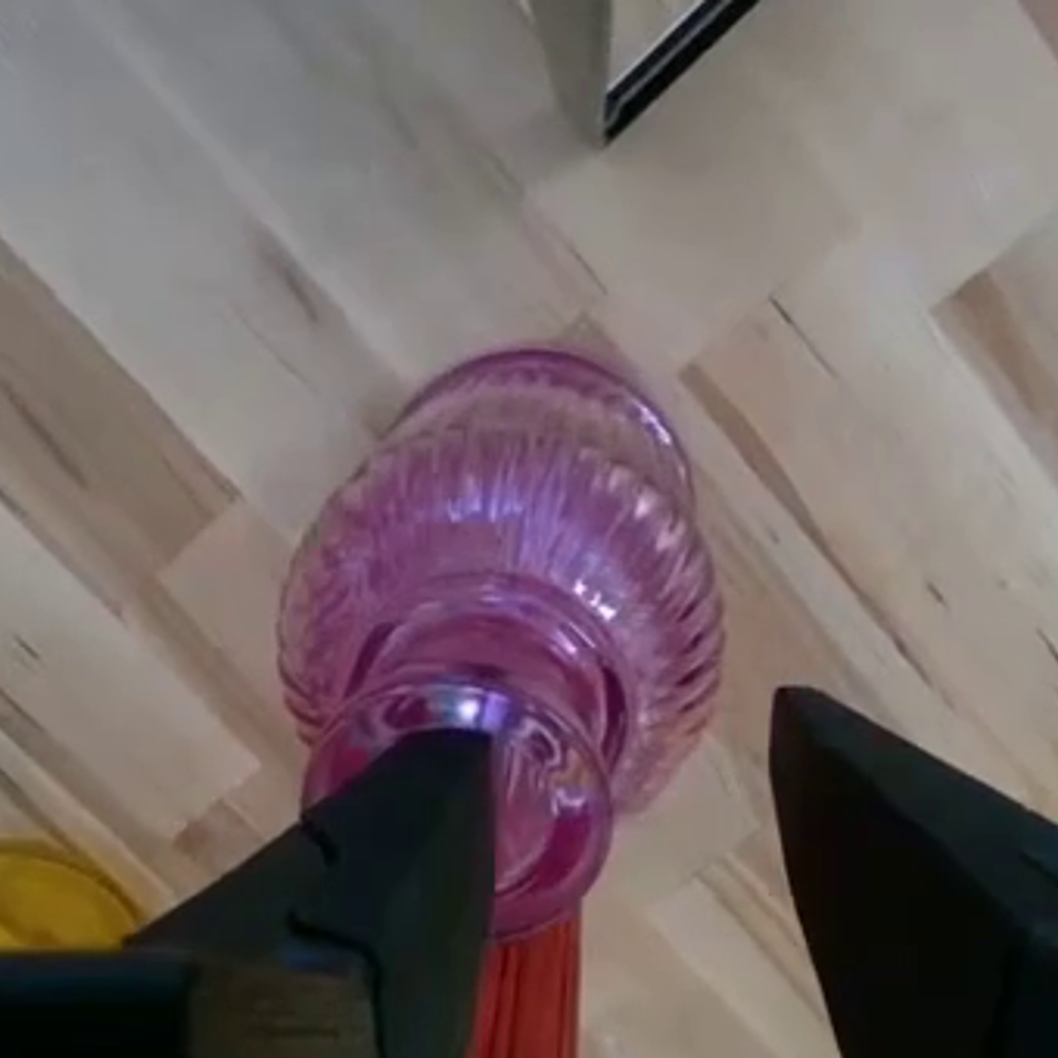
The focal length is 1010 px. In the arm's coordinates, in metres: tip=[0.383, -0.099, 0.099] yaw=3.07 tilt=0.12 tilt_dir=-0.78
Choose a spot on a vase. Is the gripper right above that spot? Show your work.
Vase: at (496, 636)
Going straight down, the gripper lands at: (640, 694)
Gap right in the image: about -0.017 m
Gap up in the image: about 0.009 m
Image right, in the arm's axes = (cos(yaw), sin(yaw)) = (cos(3.07), sin(3.07)) = (-0.997, 0.072)
Image up, in the arm's axes = (-sin(yaw), cos(yaw)) = (-0.072, -0.997)
Move = gap right * image right + gap up * image up = -0.017 * (-0.997, 0.072) + 0.009 * (-0.072, -0.997) = (0.016, -0.010) m
Goal = tip + move = (0.383, -0.099) + (0.016, -0.010) = (0.399, -0.109) m
Length of the move = sqrt(0.016^2 + (-0.010)^2) = 0.019 m
Lined up (within 0.02 m)? 0.019 < 0.02, so yes
